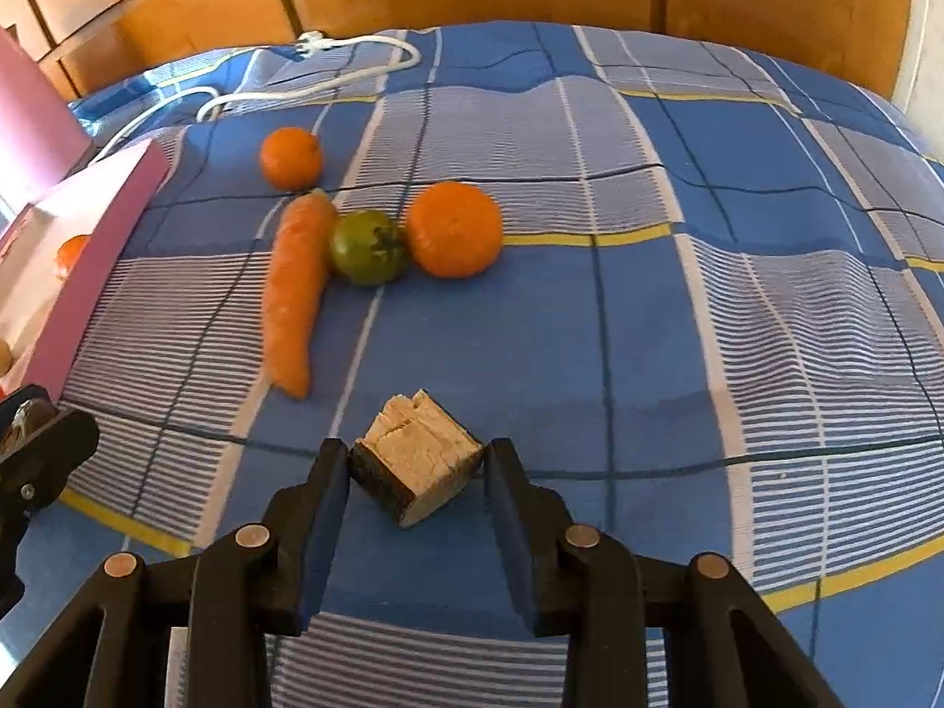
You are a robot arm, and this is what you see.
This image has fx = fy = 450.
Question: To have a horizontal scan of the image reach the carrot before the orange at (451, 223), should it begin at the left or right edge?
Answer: left

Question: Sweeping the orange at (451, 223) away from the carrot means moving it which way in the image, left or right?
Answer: right

